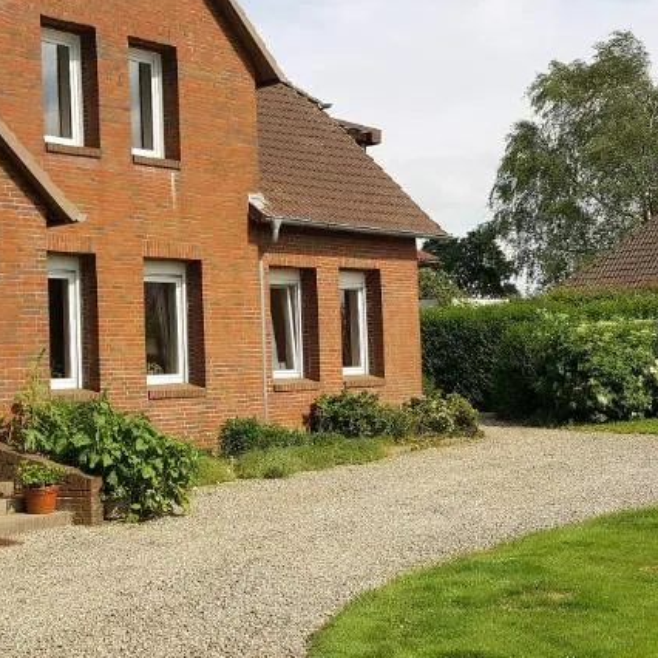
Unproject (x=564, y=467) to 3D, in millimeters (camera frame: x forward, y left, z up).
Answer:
(15376, -3143, -1842)

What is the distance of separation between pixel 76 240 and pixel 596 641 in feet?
34.3

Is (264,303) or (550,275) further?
(550,275)

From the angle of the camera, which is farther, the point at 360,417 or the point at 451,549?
the point at 360,417

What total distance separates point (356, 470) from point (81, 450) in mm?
4568

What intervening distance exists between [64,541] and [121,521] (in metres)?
1.16

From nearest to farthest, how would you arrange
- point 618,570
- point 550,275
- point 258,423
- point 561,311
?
point 618,570 → point 258,423 → point 561,311 → point 550,275

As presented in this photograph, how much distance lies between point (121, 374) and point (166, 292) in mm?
1929

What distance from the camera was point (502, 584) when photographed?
815 cm

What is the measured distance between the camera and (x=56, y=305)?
15613mm

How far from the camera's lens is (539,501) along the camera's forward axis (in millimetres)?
12490

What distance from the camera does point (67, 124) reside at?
15884mm

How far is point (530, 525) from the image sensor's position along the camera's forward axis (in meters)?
10.9

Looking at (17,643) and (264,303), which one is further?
(264,303)

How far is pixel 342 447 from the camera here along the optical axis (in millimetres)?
16829

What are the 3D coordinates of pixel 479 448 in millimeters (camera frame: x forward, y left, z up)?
(18051, -2363, -1877)

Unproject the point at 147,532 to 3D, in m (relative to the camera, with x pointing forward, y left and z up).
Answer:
(11.11, 1.76, -1.97)

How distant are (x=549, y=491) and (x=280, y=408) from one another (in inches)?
248

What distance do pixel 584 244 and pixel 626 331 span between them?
3585 cm

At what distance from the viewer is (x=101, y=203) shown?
1572 cm

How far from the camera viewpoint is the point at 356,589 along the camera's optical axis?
8445 millimetres

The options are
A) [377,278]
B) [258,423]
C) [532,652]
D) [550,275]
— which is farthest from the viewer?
[550,275]

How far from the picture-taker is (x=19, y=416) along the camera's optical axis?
1297cm
